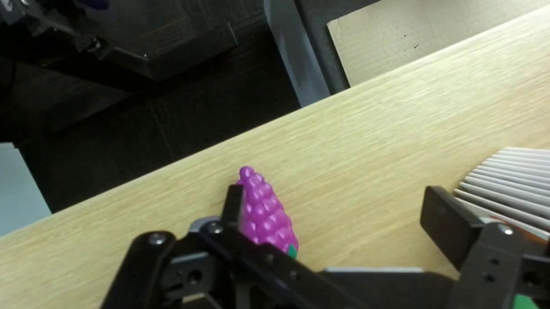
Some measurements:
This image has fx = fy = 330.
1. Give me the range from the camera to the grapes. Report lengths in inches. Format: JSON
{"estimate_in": 8.9}
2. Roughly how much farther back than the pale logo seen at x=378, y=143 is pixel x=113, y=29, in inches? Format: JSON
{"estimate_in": null}
